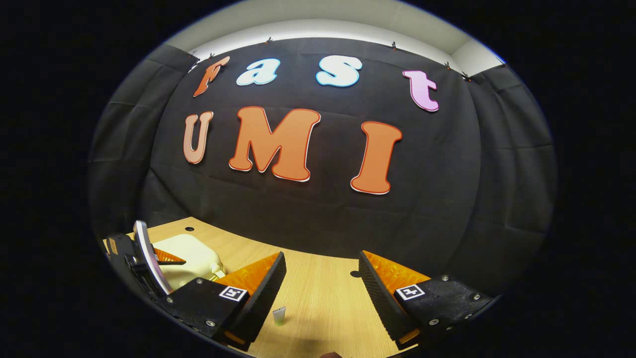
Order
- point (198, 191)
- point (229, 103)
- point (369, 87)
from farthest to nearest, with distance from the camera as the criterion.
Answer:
point (198, 191) > point (229, 103) > point (369, 87)

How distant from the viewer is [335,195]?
1.940 feet

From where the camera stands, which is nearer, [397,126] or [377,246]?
[397,126]

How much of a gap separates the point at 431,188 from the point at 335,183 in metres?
0.41

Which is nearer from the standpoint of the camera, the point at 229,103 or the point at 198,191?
the point at 229,103

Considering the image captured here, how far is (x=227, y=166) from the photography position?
615 mm

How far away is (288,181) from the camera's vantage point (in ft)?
1.96

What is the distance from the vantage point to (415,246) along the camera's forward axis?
0.59m

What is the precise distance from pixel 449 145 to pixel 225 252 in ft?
3.53

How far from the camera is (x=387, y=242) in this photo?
61.0cm

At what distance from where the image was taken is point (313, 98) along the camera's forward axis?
53.3cm

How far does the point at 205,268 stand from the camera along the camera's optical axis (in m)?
0.27

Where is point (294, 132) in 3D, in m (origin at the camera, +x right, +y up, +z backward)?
(-0.091, 0.217, -0.559)

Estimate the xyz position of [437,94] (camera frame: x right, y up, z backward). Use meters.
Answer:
(0.532, 0.457, -0.458)

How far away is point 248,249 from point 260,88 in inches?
31.47

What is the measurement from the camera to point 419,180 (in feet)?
1.79

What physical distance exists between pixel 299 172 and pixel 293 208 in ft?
0.52

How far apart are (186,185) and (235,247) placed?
0.49m

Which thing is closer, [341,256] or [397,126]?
[397,126]

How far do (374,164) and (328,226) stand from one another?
326mm

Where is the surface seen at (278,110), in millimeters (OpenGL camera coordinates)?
(-159, 327, -553)

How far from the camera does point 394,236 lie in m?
0.60

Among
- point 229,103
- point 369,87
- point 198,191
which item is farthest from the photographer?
point 198,191
